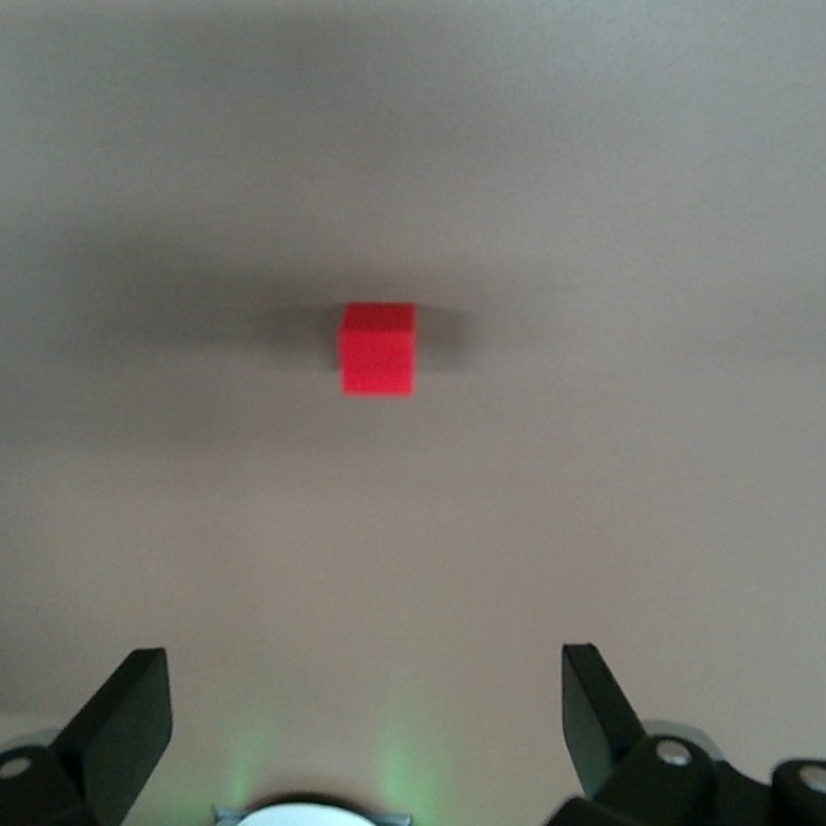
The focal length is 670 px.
narrower than 20 millimeters, the red cube?
A: Yes B: No

B

